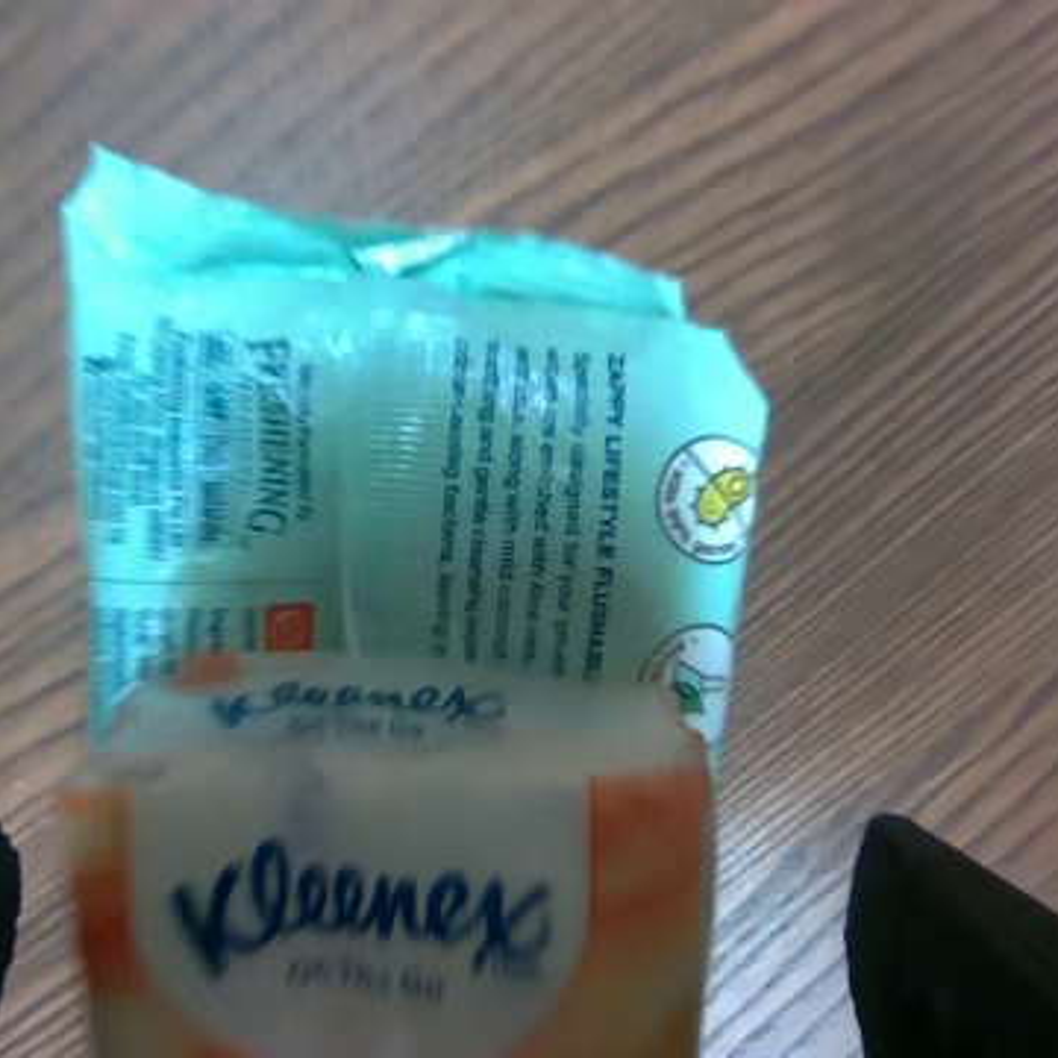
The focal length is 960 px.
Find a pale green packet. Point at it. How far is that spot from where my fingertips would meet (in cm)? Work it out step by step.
Where the fingertips would meet: at (412, 870), depth ≈ 9.5 cm
Pale green packet: at (421, 421), depth ≈ 9.4 cm
Forward = object depth − fingertip depth = 9.4 − 9.5 = -0.1 cm
Right of the fingertips ≈ 0.1 cm
Down from the fingertips ≈ -4.5 cm
Distance = √(forward² + right² + down²) = √((-0.1)² + 0.1² + (-4.5)²) = 4.5 cm
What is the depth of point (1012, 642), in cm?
22.1
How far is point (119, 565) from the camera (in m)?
0.10
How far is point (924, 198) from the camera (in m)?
0.21
